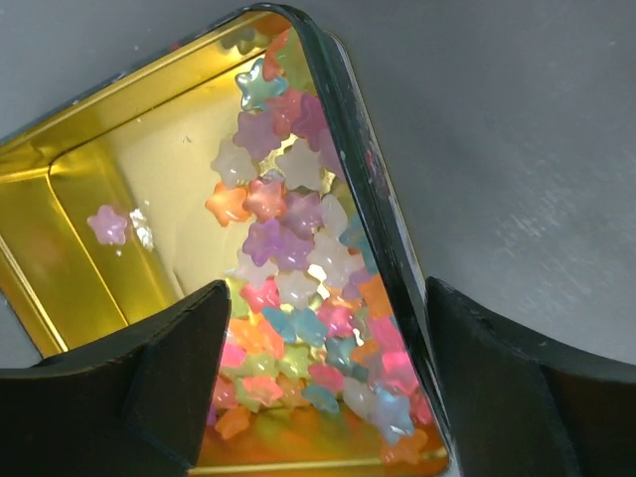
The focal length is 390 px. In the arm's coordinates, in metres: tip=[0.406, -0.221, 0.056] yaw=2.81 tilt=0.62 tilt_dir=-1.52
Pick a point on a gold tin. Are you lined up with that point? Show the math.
Gold tin: at (133, 144)
Where the gripper would land if lowered vertically: (338, 269)
Error right in the picture ~ -0.100 m
Error up in the picture ~ 0.052 m
Picture right, in the arm's axes = (cos(yaw), sin(yaw)) = (cos(2.81), sin(2.81)) = (-0.946, 0.326)
Picture up, in the arm's axes = (-sin(yaw), cos(yaw)) = (-0.326, -0.946)
Move = error right * picture right + error up * picture up = -0.100 * (-0.946, 0.326) + 0.052 * (-0.326, -0.946) = (0.078, -0.082) m
Goal = tip + move = (0.406, -0.221) + (0.078, -0.082) = (0.484, -0.303) m
Distance to move = sqrt(0.078**2 + (-0.082)**2) = 0.113 m
Lined up (within 0.02 m)? 0.113 >= 0.02, so no
